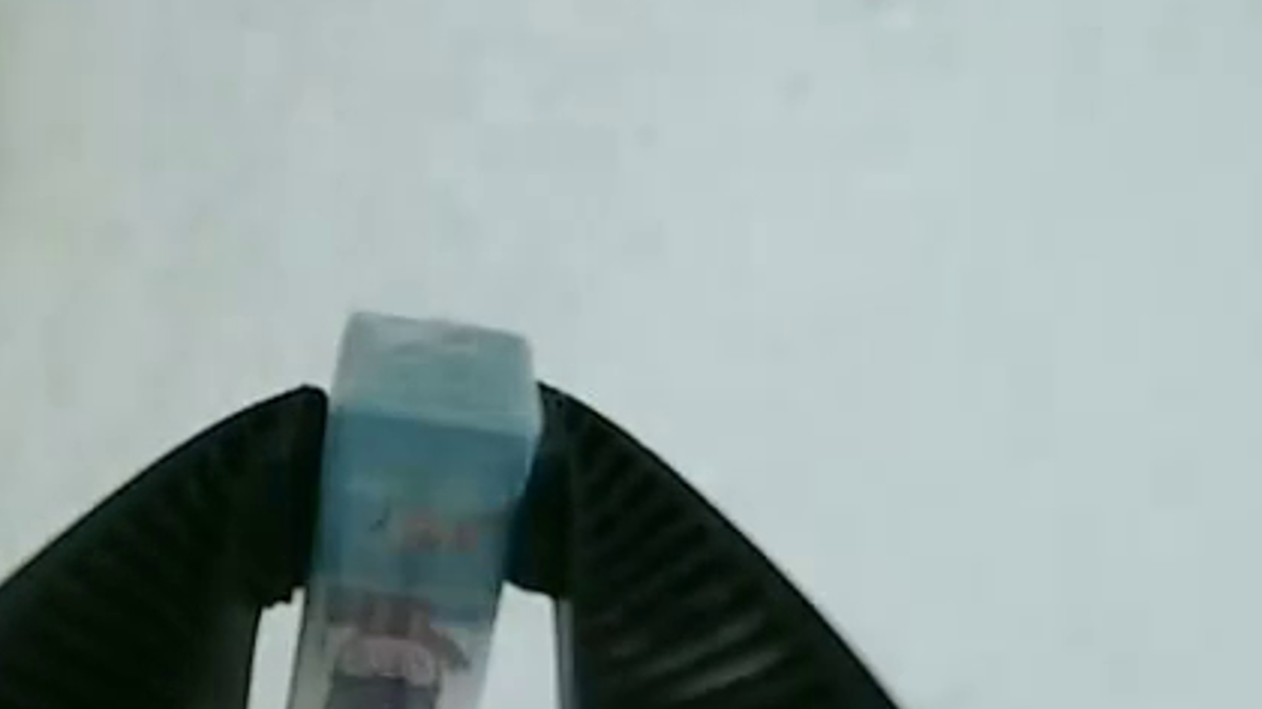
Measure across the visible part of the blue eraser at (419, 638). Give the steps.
True span ≈ 1.8 cm
Edges: (303, 622), (488, 649)
Span in the image = sqrt((488 - 303)^2 + (649 - 622)^2) = 187 px
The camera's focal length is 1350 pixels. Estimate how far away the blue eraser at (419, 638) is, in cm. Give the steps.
Depth = focal length * true span / span in the image = 1350 * 1.8 / 187 = 13.0 cm
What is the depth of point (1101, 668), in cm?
36.7
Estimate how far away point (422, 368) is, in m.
0.129
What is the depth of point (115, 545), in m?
0.108
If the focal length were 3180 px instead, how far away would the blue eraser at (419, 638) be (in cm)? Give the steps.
Depth = focal length * true span / span in the image = 3180 * 1.8 / 187 = 30.6 cm
